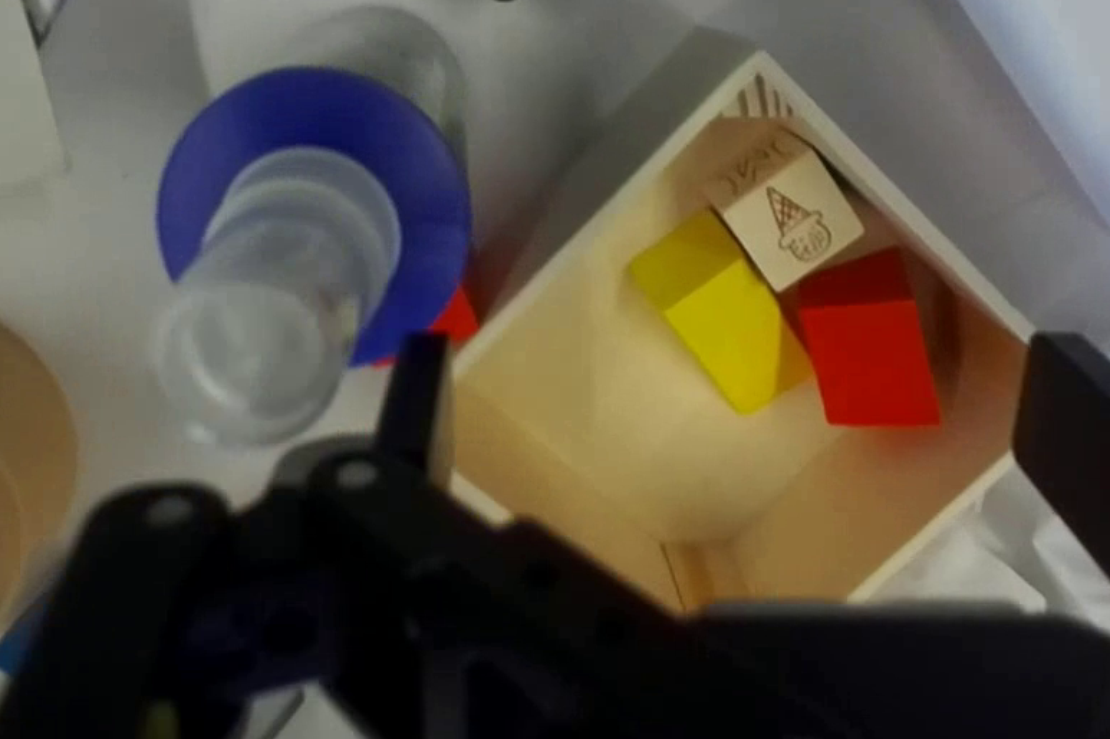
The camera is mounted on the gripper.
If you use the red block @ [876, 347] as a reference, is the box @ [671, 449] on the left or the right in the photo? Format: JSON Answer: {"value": "left"}
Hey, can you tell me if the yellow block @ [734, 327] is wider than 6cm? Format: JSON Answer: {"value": false}
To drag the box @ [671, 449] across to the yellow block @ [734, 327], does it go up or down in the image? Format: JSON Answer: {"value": "up"}
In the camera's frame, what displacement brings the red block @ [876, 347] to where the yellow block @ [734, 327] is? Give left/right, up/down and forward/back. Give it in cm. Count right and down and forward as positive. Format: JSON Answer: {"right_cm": -3.9, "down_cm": -0.5, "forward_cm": 0.5}
